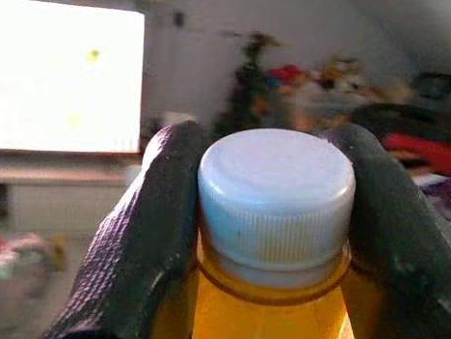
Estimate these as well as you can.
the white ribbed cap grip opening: 0.025 m
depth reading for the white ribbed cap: 0.065 m
